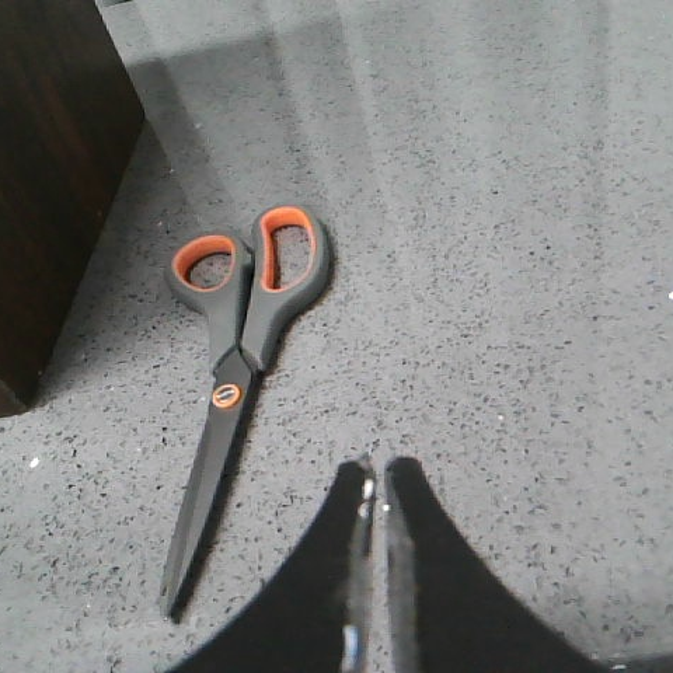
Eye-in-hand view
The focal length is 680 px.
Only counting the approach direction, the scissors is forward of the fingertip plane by 0.187 m.
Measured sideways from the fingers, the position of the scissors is 0.055 m left.
